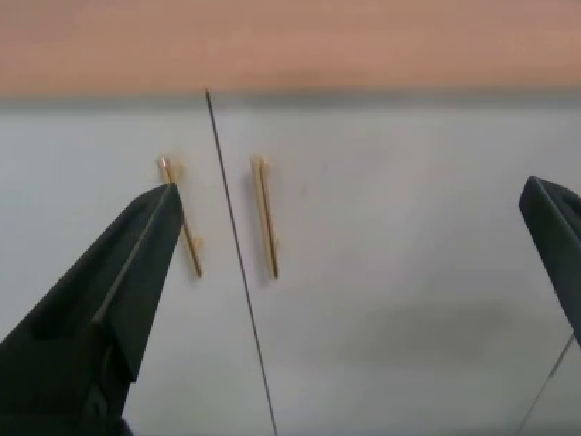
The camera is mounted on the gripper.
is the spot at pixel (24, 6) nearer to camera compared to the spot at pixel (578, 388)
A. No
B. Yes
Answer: B
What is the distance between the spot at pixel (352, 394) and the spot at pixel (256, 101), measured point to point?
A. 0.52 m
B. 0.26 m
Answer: A
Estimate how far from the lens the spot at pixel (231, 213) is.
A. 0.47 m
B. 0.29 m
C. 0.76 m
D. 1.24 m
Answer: A
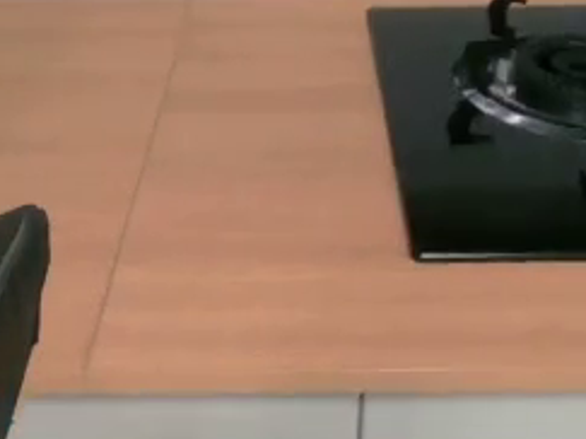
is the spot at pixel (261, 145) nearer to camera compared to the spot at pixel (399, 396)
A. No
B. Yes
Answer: A
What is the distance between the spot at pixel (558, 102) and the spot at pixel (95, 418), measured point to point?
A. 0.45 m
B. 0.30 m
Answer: A
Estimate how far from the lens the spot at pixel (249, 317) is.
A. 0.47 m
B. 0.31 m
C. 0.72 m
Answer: A
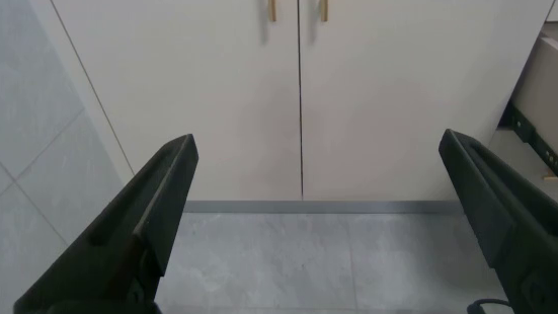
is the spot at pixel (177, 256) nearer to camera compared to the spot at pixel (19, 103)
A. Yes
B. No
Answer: B
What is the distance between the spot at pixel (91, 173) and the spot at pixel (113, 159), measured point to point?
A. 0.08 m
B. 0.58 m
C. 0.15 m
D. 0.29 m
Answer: A
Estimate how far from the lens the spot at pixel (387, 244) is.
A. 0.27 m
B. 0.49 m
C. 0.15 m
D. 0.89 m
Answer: D
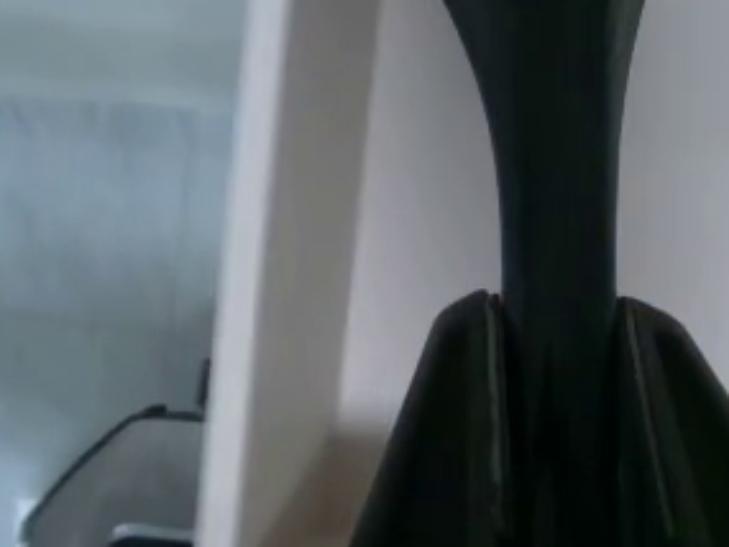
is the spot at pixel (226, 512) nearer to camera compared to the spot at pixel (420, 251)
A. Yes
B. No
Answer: A
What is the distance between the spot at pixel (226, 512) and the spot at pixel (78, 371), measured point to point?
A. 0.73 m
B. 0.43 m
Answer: A
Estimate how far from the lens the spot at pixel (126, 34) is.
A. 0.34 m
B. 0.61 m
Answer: B
